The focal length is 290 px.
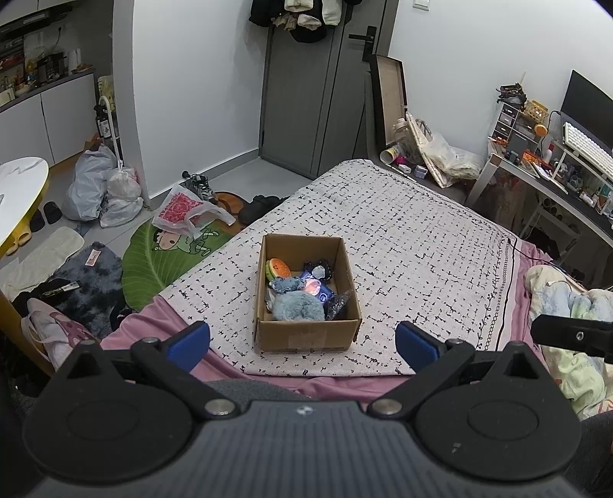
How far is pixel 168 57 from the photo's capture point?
99.9 centimetres

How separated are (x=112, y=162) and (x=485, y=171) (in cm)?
173.7

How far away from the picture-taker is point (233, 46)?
1252 mm

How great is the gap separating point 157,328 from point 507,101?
4.747ft

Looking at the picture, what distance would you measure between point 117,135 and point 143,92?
0.367m

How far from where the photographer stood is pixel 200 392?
62mm

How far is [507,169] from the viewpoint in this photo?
2.509ft

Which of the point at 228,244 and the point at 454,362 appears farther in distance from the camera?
the point at 228,244

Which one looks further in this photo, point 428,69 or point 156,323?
point 428,69

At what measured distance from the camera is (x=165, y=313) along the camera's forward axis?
0.462m

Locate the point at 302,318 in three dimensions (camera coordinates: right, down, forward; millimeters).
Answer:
(-2, 102, 451)

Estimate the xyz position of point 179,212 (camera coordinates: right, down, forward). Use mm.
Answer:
(-594, -204, 1263)

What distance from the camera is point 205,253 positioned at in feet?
4.006

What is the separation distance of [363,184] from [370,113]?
0.390m

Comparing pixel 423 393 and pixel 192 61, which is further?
pixel 192 61

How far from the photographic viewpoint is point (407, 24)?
0.982m

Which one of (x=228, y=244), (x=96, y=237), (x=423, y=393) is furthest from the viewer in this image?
(x=96, y=237)

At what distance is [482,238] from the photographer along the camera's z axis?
0.760 metres

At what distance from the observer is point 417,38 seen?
1.004 metres

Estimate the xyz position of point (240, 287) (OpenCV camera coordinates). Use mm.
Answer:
(-126, 63, 550)

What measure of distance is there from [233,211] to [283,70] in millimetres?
953

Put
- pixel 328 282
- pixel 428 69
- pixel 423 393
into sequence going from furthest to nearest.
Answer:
1. pixel 428 69
2. pixel 328 282
3. pixel 423 393

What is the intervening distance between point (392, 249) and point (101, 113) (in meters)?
1.599
